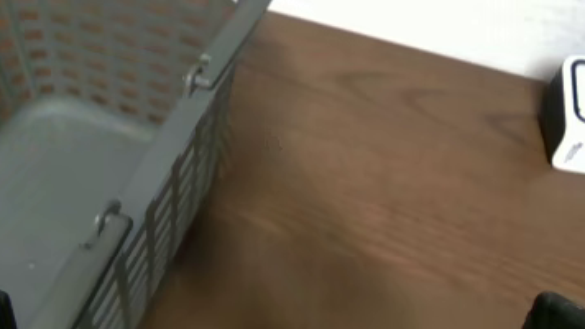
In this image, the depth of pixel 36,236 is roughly 50.9 centimeters.
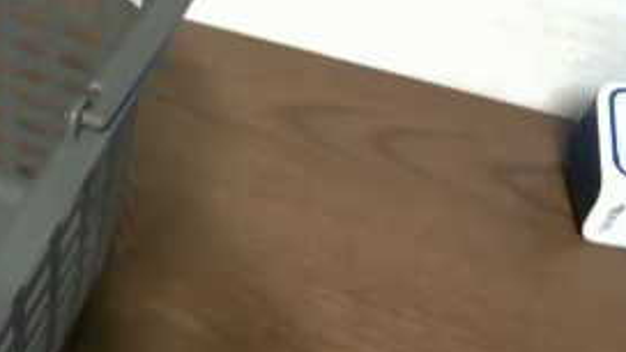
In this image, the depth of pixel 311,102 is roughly 73.3 centimeters.
